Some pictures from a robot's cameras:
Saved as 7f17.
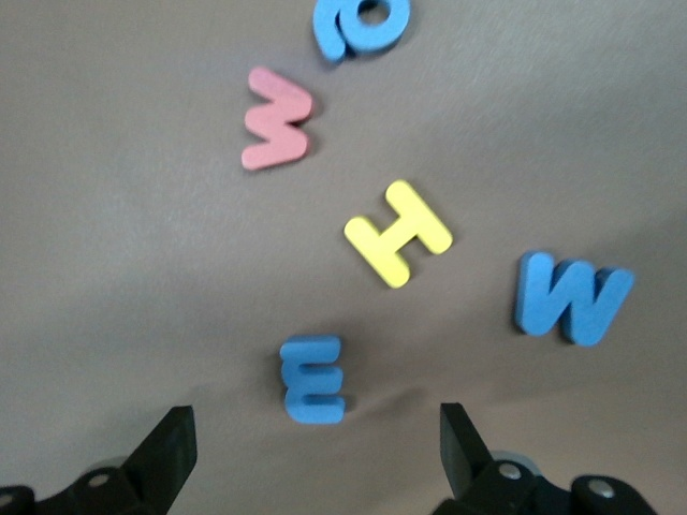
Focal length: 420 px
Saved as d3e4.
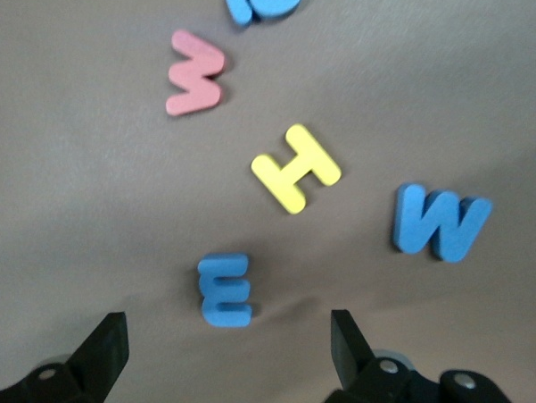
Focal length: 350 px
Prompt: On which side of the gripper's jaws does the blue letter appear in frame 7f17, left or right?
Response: right

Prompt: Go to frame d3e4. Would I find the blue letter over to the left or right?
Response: right

